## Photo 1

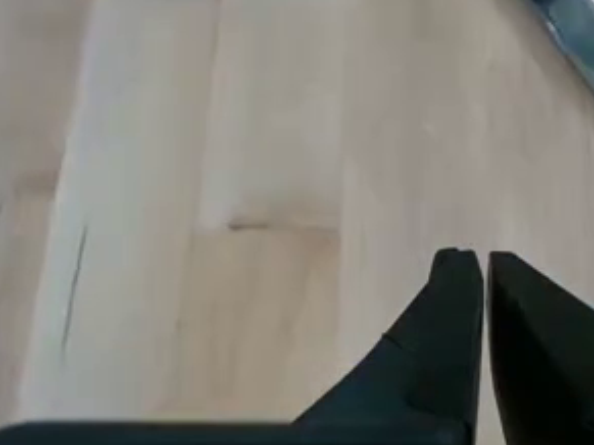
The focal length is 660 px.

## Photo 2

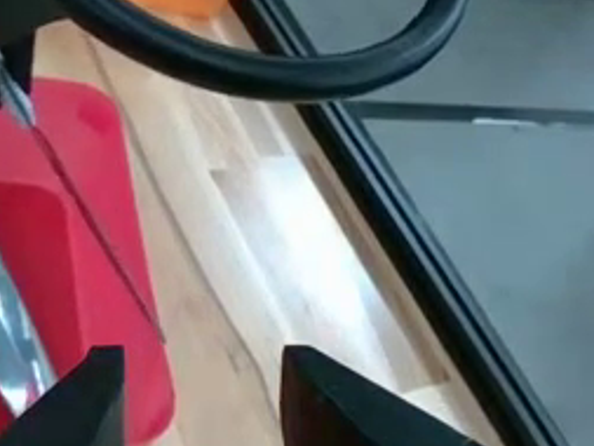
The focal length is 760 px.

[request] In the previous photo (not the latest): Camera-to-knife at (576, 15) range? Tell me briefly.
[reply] Estimated at 0.189 m.
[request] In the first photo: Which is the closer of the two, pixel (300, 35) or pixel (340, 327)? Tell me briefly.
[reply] Going with pixel (340, 327).
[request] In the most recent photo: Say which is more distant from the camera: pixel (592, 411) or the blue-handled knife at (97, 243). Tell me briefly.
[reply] Pixel (592, 411), I'd say.
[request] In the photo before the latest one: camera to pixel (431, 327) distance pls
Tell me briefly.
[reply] That's 0.076 m.
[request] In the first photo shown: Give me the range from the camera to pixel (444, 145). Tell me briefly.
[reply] Close to 0.191 m.
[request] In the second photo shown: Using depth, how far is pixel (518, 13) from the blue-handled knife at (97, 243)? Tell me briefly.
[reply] The distance is about 2.950 m.
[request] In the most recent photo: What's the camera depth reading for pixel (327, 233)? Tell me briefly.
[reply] The camera is 0.478 m from pixel (327, 233).
